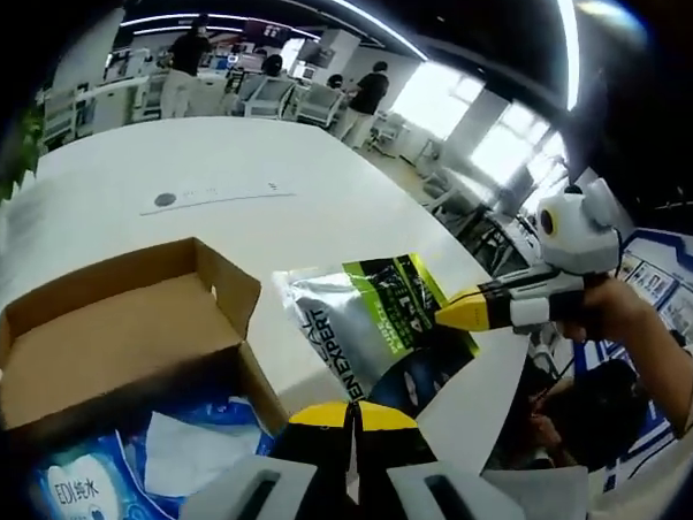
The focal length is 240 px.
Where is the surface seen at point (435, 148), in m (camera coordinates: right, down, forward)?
(1.629, -2.131, 4.002)

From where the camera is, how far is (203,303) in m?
0.175

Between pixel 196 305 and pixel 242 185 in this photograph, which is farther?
pixel 242 185

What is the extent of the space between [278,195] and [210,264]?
0.276 meters

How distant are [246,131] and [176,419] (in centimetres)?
78.1

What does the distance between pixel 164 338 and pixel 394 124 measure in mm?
4664

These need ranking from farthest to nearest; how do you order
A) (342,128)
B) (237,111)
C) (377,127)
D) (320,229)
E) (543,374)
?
(377,127), (342,128), (237,111), (543,374), (320,229)

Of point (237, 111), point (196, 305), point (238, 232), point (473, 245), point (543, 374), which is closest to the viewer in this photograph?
point (196, 305)

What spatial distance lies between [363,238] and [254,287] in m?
0.325

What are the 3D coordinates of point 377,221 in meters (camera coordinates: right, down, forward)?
(0.066, -0.085, 0.527)

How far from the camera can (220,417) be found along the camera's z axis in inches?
4.91

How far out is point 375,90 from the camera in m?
2.605

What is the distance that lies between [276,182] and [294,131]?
472 millimetres

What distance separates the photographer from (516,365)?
38.3 cm

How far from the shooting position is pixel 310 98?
247.2 centimetres

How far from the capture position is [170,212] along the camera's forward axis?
301 millimetres

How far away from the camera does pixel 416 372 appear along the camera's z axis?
0.164 meters

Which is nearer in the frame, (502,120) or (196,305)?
(196,305)

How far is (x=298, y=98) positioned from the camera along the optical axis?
2.478 m

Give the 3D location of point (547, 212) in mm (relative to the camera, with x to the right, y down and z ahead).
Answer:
(166, -47, 149)

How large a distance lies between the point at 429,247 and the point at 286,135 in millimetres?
611

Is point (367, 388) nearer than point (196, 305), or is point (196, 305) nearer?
point (367, 388)

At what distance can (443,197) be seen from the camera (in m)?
2.002
